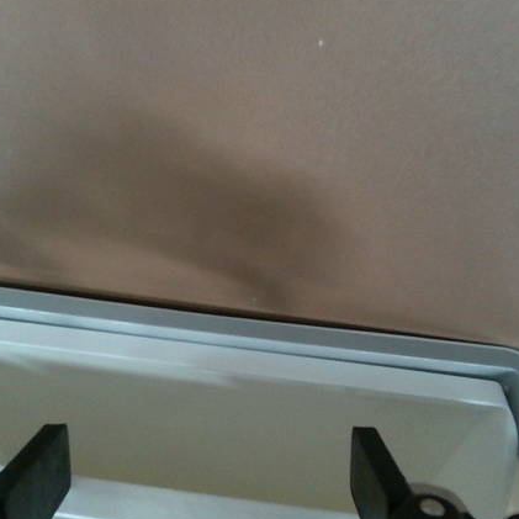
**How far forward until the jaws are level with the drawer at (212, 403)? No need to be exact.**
Close to 2 in.

